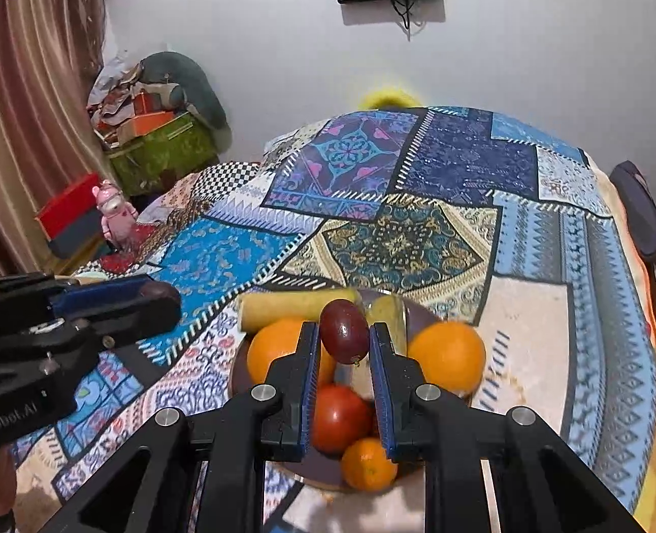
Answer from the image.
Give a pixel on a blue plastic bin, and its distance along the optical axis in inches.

blue plastic bin not visible

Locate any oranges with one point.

(446, 357)

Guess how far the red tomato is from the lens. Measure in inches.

7.1 in

